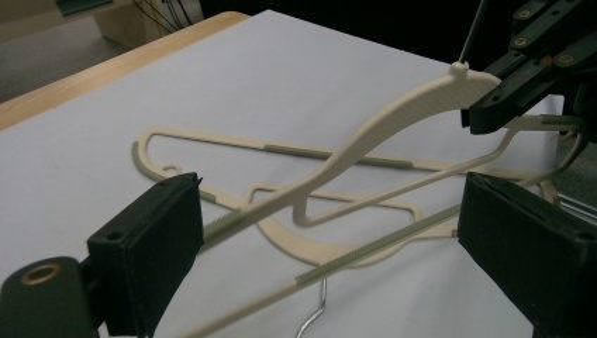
Q: I'm trying to figure out if the spot at (547, 90) or the spot at (555, 227) is closer to the camera. Which?
A: spot at (555, 227)
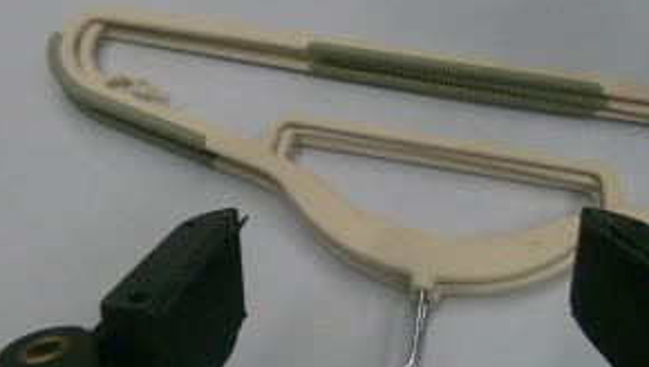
Q: I'm trying to figure out if the spot at (233, 19) or the spot at (381, 262) is closer to the camera. Which?
A: spot at (381, 262)
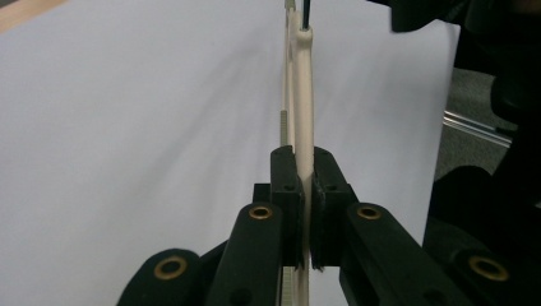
Q: I'm trying to figure out if the spot at (61, 251) or the spot at (259, 221) is closer to the camera. Which?
A: spot at (259, 221)
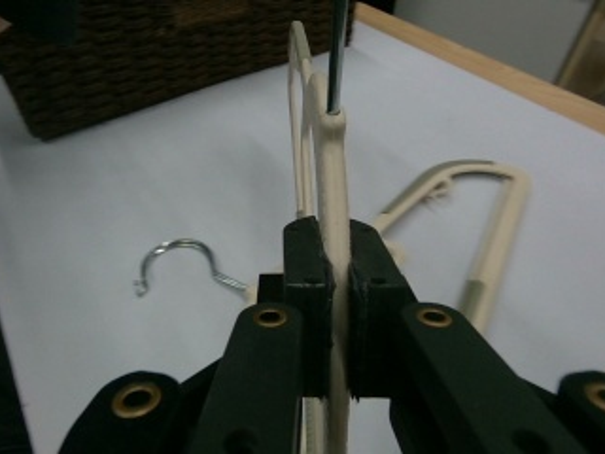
Q: I'm trying to figure out if the spot at (373, 142) or the spot at (229, 69) is closer to the camera. Which?
A: spot at (373, 142)
